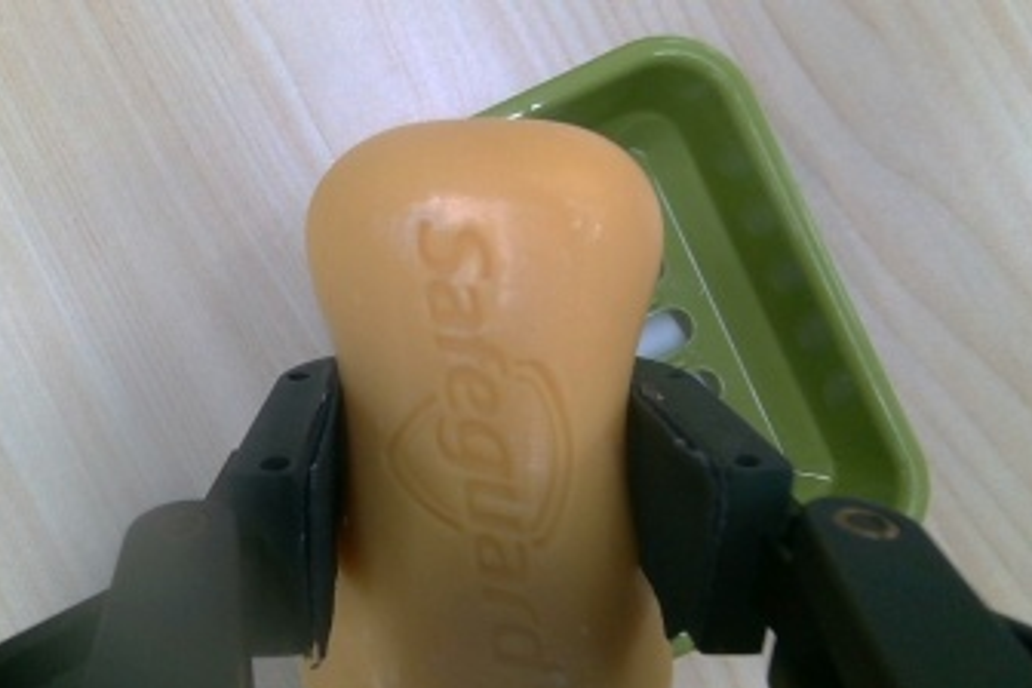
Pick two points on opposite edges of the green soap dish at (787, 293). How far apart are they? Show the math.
Real span ≈ 12.4 cm
Edge pixels: (588, 62), (925, 504)
Apparent span = √((925 - 588)² + (504 - 62)²) = 556 px
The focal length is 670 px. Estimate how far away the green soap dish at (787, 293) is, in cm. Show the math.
Distance = focal length · real span / apparent span = 670 · 12.4 / 556 = 14.9 cm
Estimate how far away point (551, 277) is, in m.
0.077
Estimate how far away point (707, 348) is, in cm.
17.2
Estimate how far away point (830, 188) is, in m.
0.181
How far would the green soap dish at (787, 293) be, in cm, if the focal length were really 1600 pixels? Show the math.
Distance = focal length · real span / apparent span = 1600 · 12.4 / 556 = 35.7 cm
